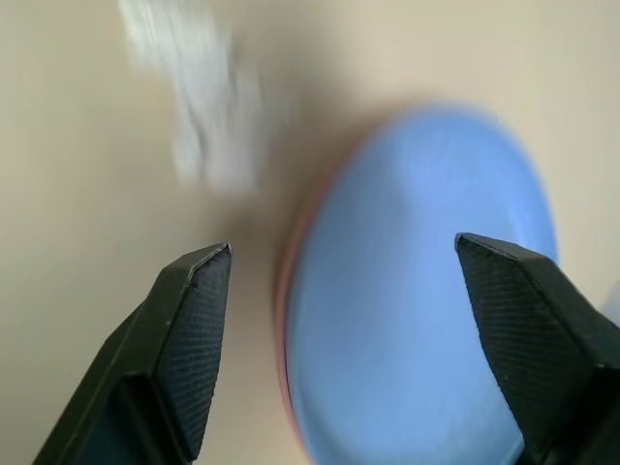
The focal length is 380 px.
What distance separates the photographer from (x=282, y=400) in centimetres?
13.6

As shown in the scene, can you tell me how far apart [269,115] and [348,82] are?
45mm

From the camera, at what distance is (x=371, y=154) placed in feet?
0.559

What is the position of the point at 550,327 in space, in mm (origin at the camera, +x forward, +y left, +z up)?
(64, -41, -16)

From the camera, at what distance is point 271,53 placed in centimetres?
14.9

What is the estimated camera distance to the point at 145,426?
60mm

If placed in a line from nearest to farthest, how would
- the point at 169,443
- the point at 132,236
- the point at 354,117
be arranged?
the point at 169,443
the point at 132,236
the point at 354,117

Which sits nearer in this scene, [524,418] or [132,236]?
[524,418]

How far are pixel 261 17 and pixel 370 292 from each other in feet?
0.392

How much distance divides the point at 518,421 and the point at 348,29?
0.162 metres

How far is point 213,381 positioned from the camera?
0.273ft

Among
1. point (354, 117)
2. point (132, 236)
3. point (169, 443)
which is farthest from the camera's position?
point (354, 117)

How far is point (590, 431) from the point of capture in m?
0.060

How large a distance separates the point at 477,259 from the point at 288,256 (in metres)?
0.069

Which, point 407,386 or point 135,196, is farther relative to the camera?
point 407,386

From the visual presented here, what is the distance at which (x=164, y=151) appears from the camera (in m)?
0.125

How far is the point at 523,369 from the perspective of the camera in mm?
73

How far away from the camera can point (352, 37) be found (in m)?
0.172

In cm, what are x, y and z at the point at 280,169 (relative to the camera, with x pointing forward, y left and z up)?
(14.6, 0.9, 2.4)

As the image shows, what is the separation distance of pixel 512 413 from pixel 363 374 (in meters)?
0.096

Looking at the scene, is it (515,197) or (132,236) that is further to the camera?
(515,197)

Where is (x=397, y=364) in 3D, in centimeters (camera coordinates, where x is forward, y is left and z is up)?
(18.1, -4.4, -6.3)

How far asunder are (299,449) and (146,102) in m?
0.135
